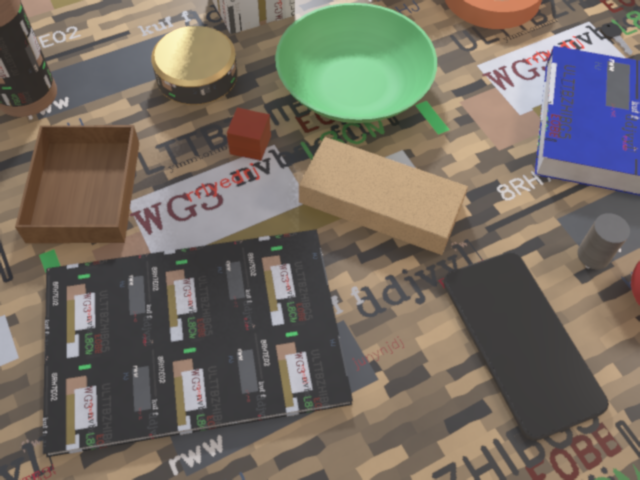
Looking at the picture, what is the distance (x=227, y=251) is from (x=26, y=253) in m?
0.181

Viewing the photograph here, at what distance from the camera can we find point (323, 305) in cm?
60.6

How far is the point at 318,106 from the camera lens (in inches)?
28.39

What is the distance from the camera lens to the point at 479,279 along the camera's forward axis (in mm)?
623

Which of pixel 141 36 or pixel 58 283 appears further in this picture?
pixel 141 36

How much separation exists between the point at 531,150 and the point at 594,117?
66 mm

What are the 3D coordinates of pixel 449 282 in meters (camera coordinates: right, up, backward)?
(0.112, -0.037, -0.621)

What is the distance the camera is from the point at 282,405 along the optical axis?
560mm

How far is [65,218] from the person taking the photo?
25.80 inches

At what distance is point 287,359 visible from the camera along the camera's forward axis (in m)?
0.580

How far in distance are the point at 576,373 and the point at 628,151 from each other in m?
0.230

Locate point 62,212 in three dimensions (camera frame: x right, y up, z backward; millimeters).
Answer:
(-237, 25, -659)

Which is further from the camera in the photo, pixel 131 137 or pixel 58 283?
pixel 131 137

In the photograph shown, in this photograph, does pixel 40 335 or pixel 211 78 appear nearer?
pixel 40 335

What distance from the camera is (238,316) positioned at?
599 millimetres

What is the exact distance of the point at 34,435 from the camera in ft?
1.818

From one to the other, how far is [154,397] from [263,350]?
3.66 inches
